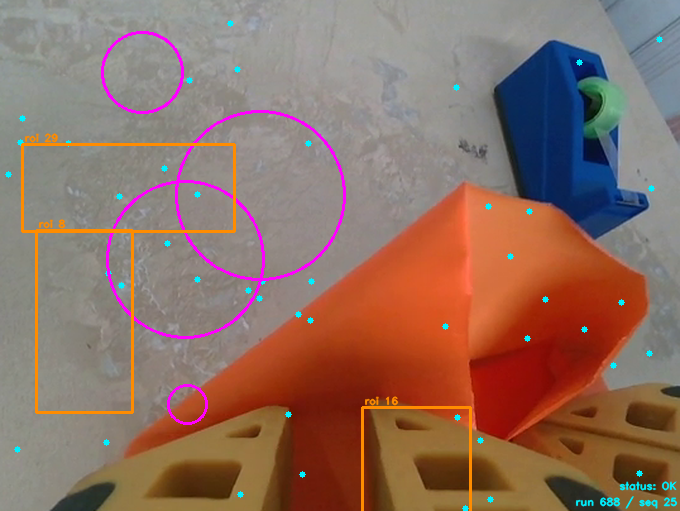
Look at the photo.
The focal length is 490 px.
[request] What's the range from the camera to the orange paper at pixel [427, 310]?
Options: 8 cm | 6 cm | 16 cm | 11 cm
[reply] 8 cm
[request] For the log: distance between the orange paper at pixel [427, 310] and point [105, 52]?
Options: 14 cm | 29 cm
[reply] 29 cm
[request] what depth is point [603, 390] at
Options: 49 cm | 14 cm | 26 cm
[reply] 14 cm
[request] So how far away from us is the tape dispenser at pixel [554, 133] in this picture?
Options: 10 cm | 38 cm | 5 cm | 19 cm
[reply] 38 cm
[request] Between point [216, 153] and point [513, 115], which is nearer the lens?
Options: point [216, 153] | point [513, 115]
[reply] point [216, 153]
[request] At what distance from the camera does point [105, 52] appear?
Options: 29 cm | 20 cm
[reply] 29 cm
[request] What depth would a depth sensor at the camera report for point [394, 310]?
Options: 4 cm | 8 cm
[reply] 8 cm
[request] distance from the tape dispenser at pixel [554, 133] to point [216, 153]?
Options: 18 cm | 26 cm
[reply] 26 cm
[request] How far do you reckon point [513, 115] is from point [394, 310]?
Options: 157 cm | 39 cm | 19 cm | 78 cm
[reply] 39 cm
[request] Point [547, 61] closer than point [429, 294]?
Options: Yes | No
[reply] No
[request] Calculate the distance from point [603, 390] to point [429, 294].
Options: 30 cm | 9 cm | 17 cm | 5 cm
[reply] 9 cm
